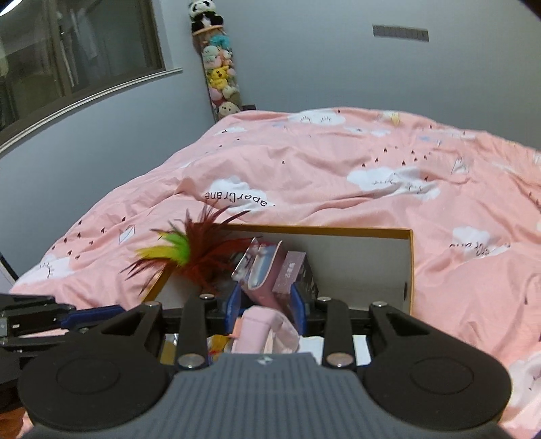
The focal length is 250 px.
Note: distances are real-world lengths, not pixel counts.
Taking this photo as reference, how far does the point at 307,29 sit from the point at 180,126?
4.244 ft

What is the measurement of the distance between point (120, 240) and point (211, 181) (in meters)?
0.259

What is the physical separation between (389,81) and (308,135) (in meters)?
1.432

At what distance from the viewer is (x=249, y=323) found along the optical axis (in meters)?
0.250

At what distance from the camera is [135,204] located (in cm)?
60.3

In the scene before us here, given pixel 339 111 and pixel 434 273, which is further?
pixel 339 111

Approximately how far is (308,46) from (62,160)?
189.5 centimetres

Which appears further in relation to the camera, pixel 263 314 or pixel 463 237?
pixel 463 237

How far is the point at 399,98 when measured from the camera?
1.576 meters

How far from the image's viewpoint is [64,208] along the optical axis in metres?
1.114

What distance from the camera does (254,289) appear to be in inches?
10.70

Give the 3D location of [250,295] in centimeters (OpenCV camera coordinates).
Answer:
(-1.8, 7.7, 28.2)

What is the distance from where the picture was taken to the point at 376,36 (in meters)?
1.355

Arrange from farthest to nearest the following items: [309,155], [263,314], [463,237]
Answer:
[309,155] > [463,237] > [263,314]

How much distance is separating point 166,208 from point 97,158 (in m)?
1.143

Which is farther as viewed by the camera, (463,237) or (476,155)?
(476,155)

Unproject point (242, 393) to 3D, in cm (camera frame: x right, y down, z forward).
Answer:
(-0.5, 3.6, 4.6)

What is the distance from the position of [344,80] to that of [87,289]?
2050 millimetres

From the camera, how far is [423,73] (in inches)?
53.68

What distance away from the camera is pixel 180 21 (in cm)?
151.1

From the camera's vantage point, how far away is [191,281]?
1.206 ft

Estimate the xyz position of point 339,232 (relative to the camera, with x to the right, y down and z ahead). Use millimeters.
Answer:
(81, 6, 275)

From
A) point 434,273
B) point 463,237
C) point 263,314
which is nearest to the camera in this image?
point 263,314
